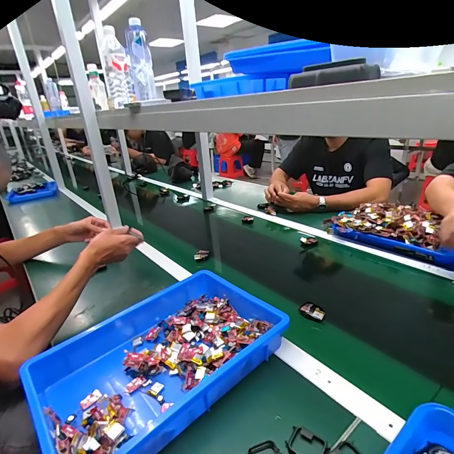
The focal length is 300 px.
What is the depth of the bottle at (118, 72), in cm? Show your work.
Opposite edges: (109, 25), (122, 107)
True span ≈ 25.1 cm
Apparent span = √((122 - 109)² + (107 - 25)²) = 83 px
Depth = focal length · true span / apparent span = 300 · 25.1 / 83 = 90.7 cm
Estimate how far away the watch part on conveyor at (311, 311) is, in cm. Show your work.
Opposite edges: (300, 306), (324, 317)
True span ≈ 5.3 cm
Apparent span = √((324 - 300)² + (317 - 306)²) = 26 px
Depth = focal length · true span / apparent span = 300 · 5.3 / 26 = 61.2 cm
